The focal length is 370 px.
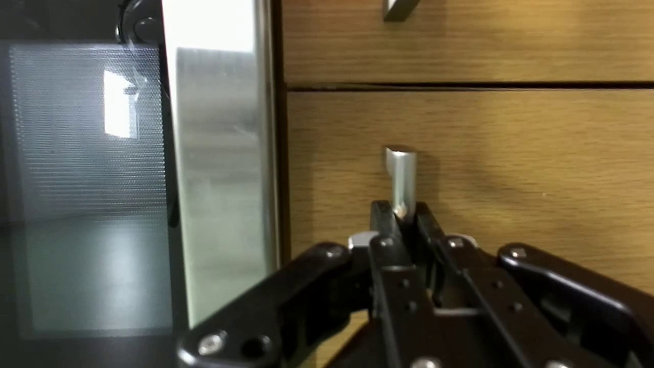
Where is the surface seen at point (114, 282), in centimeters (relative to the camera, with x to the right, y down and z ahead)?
(-20.1, 9.0, 34.8)

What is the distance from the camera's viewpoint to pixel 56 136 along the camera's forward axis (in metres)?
0.332

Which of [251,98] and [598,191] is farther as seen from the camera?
[598,191]

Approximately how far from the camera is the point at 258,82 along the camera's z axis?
144 mm

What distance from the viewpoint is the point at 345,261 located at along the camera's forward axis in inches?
4.62

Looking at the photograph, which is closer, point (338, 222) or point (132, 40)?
point (338, 222)

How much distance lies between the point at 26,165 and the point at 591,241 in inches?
16.91

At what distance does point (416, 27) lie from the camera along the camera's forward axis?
171mm

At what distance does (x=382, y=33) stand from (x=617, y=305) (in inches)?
5.28

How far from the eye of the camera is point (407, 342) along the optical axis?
0.075 meters

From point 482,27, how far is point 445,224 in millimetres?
94

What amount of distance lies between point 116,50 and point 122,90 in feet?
0.113

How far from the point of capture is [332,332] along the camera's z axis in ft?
0.392

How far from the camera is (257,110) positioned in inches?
5.71

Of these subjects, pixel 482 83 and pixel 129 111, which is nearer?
pixel 482 83

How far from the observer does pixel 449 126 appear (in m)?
0.178

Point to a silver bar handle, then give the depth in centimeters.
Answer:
(403, 177), 15.4 centimeters

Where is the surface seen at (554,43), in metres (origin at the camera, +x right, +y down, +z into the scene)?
(0.106, -0.067, 0.178)
